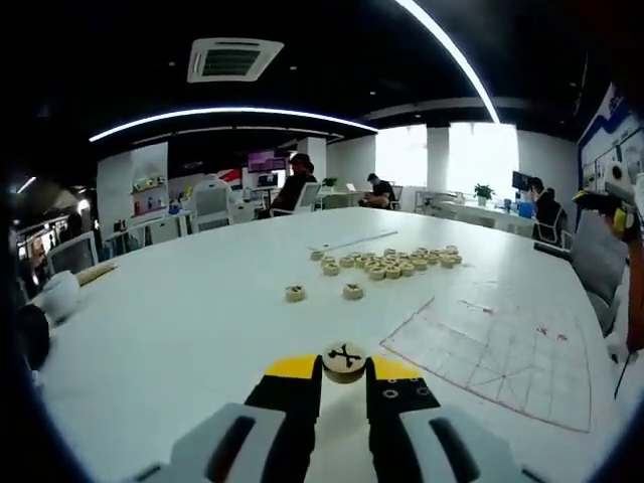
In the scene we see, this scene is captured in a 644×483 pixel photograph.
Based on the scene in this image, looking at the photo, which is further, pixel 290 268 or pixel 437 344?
pixel 290 268

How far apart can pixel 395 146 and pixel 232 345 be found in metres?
5.938

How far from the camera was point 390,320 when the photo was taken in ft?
0.739

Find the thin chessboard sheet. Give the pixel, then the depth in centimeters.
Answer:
(503, 347), 15.6 centimeters

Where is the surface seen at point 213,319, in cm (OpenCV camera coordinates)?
(-15.3, 7.3, 22.4)

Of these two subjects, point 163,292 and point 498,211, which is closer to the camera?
point 163,292

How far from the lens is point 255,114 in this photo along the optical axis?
12.072 feet

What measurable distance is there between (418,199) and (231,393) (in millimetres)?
5272

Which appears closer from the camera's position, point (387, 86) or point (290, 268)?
point (290, 268)

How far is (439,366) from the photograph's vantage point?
0.154 meters

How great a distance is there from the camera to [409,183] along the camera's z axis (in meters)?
4.949

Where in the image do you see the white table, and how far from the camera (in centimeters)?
(181, 322), 20.8 centimeters

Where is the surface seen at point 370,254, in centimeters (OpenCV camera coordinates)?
(6.5, -1.2, 40.9)

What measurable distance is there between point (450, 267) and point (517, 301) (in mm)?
152

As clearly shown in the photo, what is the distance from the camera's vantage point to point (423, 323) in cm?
21.6

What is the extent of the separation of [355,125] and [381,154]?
1.146 metres

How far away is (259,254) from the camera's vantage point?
46.2 centimetres

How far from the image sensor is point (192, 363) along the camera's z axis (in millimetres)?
151

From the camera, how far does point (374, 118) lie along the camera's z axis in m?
4.351
